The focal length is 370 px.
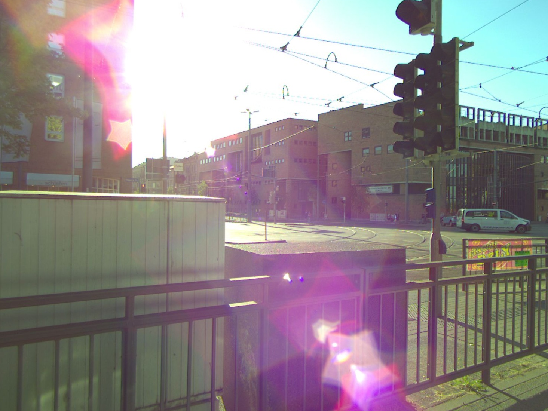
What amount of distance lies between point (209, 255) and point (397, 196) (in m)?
57.8

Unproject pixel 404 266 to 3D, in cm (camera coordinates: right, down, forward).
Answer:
(357, 162, 1038)

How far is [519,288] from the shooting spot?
7311 mm

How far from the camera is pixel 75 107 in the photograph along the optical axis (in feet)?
41.9

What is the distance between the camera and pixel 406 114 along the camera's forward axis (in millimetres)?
5423

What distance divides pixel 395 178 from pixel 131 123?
49.4 meters

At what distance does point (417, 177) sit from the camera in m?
63.8

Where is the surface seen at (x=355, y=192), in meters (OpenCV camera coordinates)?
(13.58, -2.08, 62.94)

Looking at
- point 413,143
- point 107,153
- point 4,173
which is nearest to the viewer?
point 413,143

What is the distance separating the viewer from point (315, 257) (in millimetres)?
11806

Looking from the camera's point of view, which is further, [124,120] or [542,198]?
[542,198]

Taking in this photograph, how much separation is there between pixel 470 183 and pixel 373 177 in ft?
55.0

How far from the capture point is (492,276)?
778 cm

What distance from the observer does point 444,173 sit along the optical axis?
67200 mm

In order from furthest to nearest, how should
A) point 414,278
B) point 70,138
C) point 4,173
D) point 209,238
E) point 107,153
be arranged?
point 107,153 > point 4,173 > point 70,138 > point 209,238 > point 414,278

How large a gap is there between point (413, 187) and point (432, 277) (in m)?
64.8

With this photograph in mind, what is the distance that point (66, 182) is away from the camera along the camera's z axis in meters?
24.4

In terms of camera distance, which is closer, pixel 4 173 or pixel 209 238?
pixel 209 238

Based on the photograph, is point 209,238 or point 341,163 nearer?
point 209,238

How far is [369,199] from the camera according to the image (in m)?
68.6

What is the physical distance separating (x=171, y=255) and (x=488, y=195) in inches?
2408

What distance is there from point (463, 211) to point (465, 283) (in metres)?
25.5

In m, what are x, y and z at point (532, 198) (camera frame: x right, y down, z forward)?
(51.78, -1.44, 77.11)
